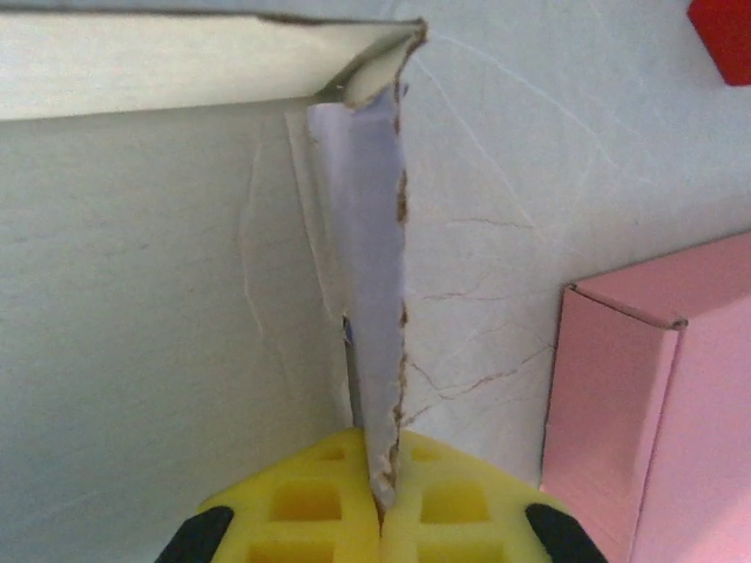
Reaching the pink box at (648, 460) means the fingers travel 2.6 in to the right, 0.5 in down and 0.5 in forward.
